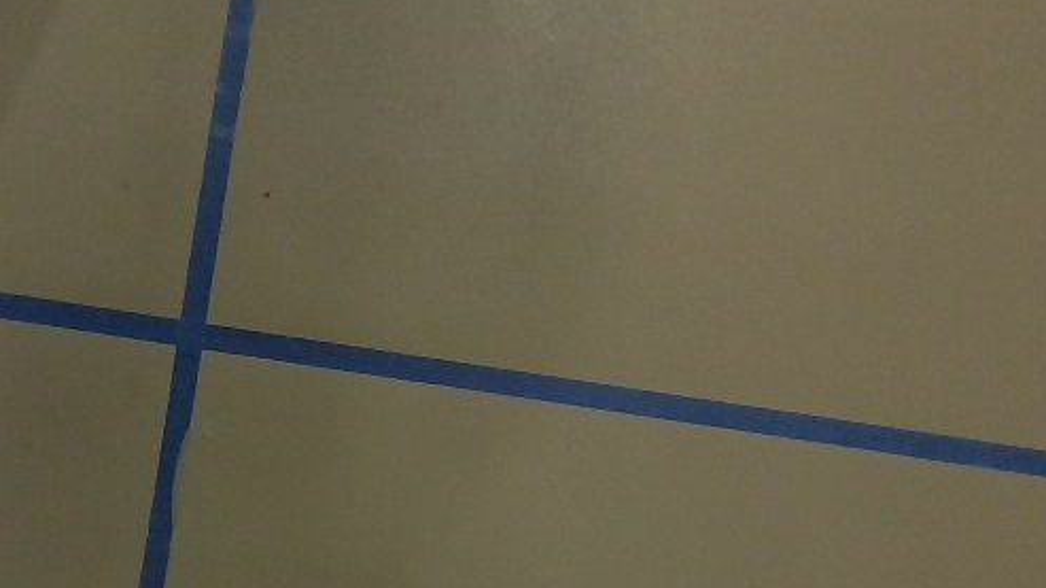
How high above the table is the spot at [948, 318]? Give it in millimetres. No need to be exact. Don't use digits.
zero millimetres
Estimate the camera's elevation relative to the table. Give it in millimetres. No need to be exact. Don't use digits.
three hundred seventy-five millimetres
